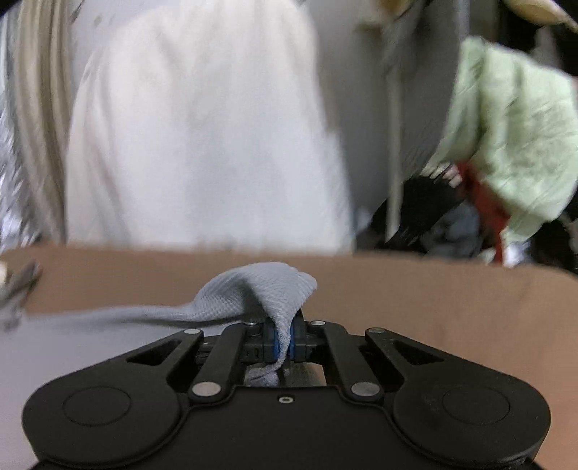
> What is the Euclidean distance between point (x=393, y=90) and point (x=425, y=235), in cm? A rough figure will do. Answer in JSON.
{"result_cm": 38}
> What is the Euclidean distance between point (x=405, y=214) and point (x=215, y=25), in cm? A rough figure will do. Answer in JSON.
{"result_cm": 66}
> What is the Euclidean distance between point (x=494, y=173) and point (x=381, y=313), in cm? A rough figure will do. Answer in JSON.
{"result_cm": 62}
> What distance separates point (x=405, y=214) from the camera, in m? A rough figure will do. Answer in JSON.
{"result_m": 0.66}
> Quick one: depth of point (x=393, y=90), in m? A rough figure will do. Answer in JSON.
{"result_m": 0.55}
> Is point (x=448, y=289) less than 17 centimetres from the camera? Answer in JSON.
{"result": false}
